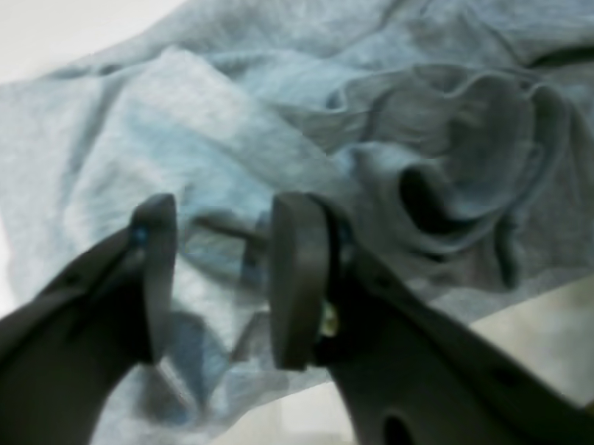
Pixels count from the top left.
At what distance from the camera does the surface at column 227, row 428 appear? Give it in cm. Leave out the unit.
17.7
How far is the surface at column 589, row 314 from where the picture was taken? Give it in cm. Leave out the unit.
20.7
Which is the closer of the two, the surface at column 57, row 239 or the surface at column 492, row 305?
surface at column 57, row 239
At what distance from the camera does the surface at column 301, row 441 appear? Give it in cm. Leave out the unit.
18.7
What's the distance from my viewpoint to the surface at column 291, row 84? Give it in cm. Leave out the unit.
15.1
Distance of the surface at column 589, row 314 relative to the surface at column 57, row 239? Give it in cm. Leave out the unit.
24.0
What's the 3D distance the surface at column 131, row 94 to the surface at column 291, row 84? Give it in cm. Leave out the unit.
6.0
